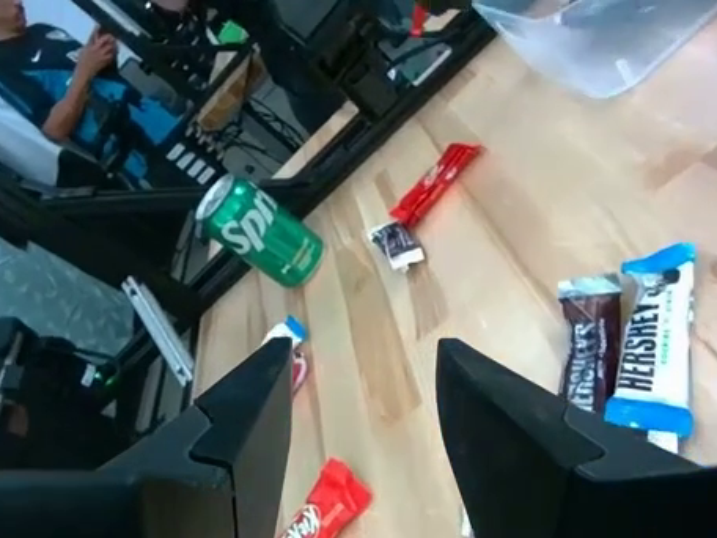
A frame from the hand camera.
- What would you say the width of the green can @ (260, 228) is?
- 2.4 in.
- I'd like the real length of the green can @ (260, 228), please.
- 5.2 in.
- How far is the red bar @ (434, 180) to the green can @ (260, 228)?
- 6.5 in.
- Which is at less depth: the red bar @ (434, 180) or the blue bar @ (653, 340)?
- The blue bar.
- Camera-to-green can @ (260, 228) range?
- 18.8 in.
